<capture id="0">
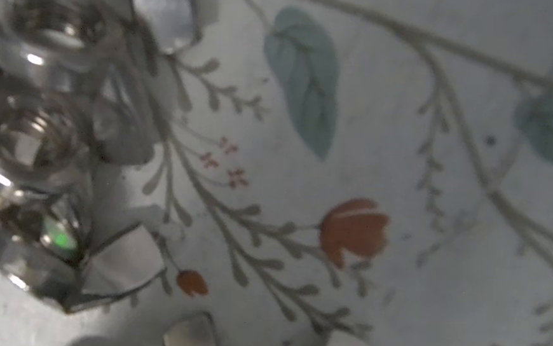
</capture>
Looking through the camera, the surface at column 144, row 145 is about 7.0 cm away.
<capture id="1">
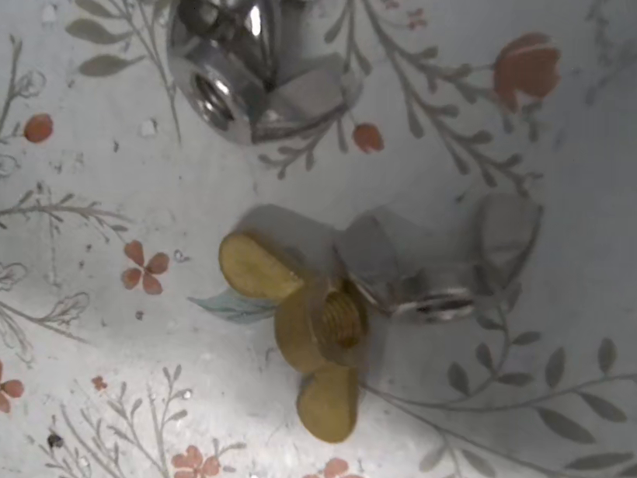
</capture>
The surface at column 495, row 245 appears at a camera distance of 11.1 cm.
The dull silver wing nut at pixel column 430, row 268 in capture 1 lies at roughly 11.0 cm from the camera.
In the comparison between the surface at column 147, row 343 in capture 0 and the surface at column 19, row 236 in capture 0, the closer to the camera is the surface at column 19, row 236 in capture 0.
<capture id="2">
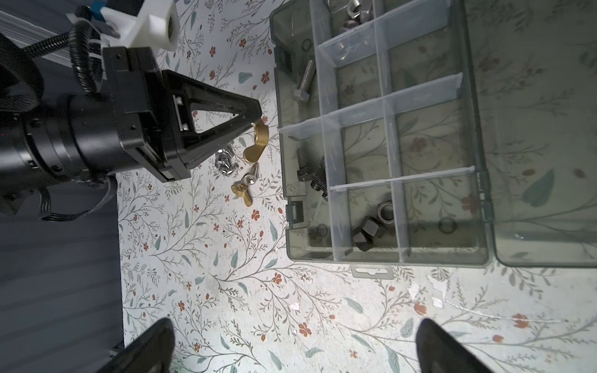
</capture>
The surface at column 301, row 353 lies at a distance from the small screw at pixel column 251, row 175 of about 25.0 cm.
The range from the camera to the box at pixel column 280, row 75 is 31.3 cm.
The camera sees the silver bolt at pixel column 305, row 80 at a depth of 32.4 cm.
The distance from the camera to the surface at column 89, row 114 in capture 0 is 6.8 cm.
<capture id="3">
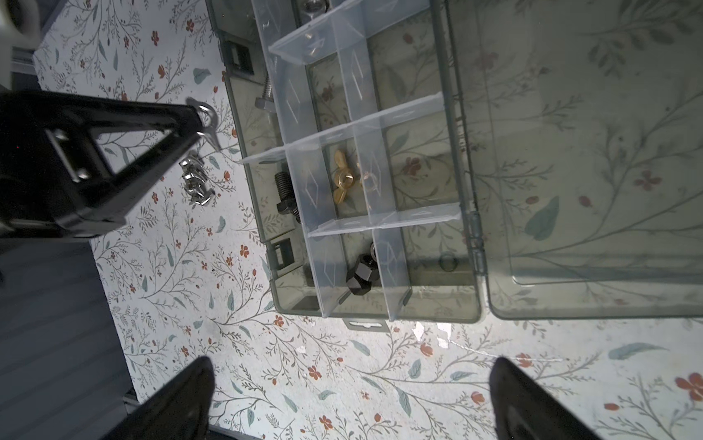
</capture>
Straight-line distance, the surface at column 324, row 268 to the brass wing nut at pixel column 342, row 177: 8.1 cm.
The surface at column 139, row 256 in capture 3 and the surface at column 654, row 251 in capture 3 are 65.6 cm apart.
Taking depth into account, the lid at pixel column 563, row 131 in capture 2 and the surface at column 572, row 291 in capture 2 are 12.6 cm apart.
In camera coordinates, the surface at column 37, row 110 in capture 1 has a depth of 12.0 cm.
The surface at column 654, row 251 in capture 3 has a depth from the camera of 18.1 cm.
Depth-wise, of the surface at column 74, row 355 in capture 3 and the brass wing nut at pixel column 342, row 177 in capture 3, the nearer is the brass wing nut at pixel column 342, row 177 in capture 3.
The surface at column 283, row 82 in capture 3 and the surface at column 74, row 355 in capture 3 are 75.3 cm apart.
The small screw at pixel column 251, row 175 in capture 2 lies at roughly 37.9 cm from the camera.
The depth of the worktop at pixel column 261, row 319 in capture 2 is 36.9 cm.
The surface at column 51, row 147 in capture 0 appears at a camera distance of 6.4 cm.
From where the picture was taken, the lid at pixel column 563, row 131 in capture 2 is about 21.1 cm away.
